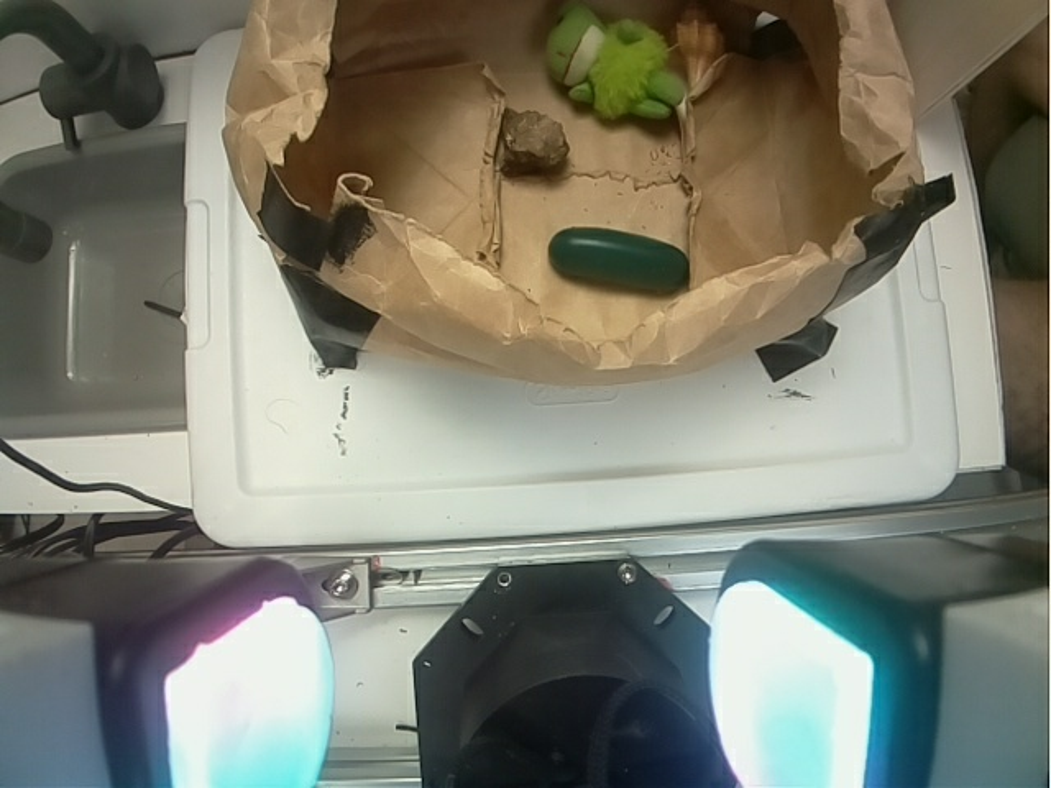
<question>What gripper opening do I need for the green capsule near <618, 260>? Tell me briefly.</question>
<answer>Edge to edge, the green capsule near <618, 260> spans 30 millimetres.</answer>
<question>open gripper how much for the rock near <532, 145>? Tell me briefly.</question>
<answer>The span of the rock near <532, 145> from edge to edge is 35 millimetres.</answer>
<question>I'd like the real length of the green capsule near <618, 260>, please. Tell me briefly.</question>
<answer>Along its longest axis, the green capsule near <618, 260> measures 73 millimetres.</answer>
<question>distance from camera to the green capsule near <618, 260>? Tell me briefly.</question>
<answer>From where the picture was taken, the green capsule near <618, 260> is about 273 millimetres away.</answer>
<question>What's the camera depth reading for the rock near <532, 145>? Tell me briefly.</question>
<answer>In this image, the depth of the rock near <532, 145> is roughly 281 millimetres.</answer>
